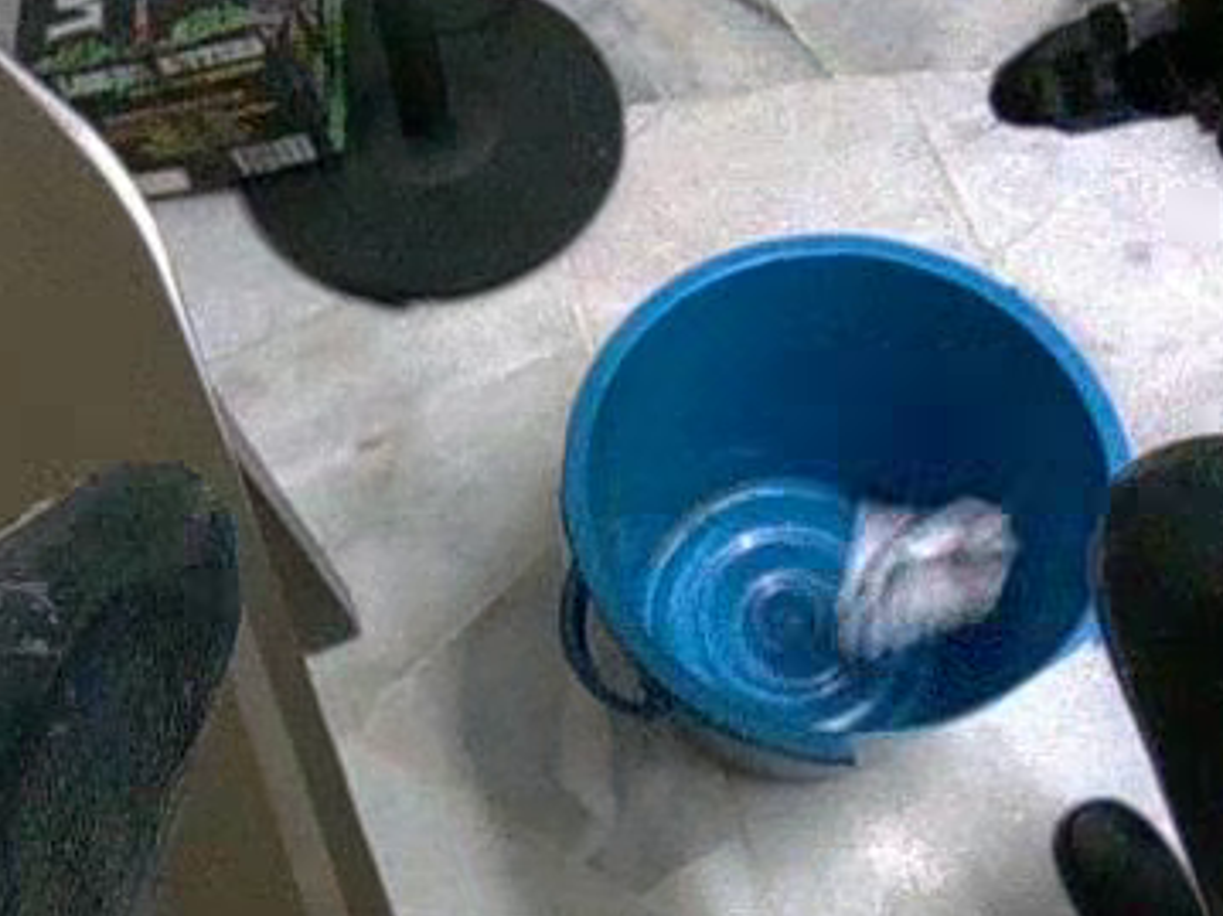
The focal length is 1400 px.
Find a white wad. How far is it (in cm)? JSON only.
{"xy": [928, 563], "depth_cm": 76.9}
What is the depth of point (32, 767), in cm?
6.7
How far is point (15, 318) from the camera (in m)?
0.265
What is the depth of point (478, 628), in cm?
87.3
